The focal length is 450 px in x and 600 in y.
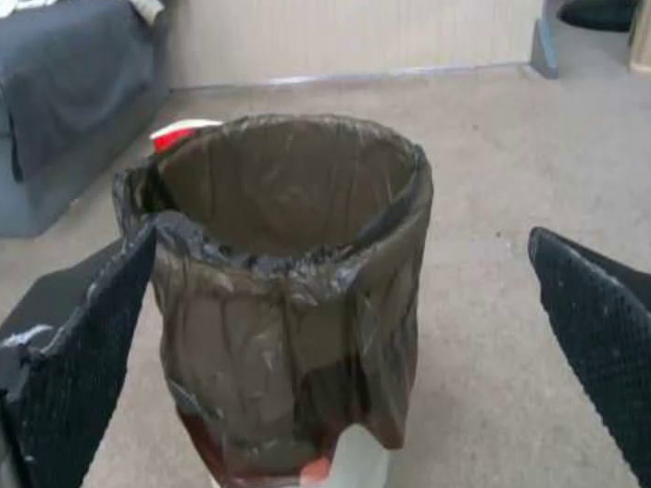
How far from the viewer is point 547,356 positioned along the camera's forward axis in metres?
0.577

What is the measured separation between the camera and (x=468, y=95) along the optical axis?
130.3cm

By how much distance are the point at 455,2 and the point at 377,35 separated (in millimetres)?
241

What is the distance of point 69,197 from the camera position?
0.931 meters

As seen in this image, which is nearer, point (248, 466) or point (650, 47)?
point (248, 466)

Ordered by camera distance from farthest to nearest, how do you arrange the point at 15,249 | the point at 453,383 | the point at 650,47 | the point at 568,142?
the point at 650,47, the point at 568,142, the point at 15,249, the point at 453,383

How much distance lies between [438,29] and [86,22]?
1.006m

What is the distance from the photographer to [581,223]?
2.626 feet

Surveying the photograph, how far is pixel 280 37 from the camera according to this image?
1.431 m

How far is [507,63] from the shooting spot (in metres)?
1.480

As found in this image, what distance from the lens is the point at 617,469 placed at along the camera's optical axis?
0.464 meters

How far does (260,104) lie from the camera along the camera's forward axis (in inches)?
53.62

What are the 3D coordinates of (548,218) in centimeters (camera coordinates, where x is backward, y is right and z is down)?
(-81.9, 38.5, -3.3)

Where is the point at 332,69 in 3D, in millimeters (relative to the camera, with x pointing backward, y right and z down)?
(-1473, 22, -422)

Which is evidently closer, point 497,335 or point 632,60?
point 497,335

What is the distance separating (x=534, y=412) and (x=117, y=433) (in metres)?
0.469

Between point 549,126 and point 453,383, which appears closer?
point 453,383

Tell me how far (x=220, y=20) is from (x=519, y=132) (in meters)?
0.906

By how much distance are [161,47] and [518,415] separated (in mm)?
1197

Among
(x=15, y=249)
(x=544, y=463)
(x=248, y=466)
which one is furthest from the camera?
(x=15, y=249)

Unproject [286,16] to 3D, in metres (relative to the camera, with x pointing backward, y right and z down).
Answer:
(-1.408, -0.123, -0.532)

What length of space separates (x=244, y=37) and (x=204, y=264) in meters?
1.283

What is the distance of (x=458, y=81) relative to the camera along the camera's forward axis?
1.403 m
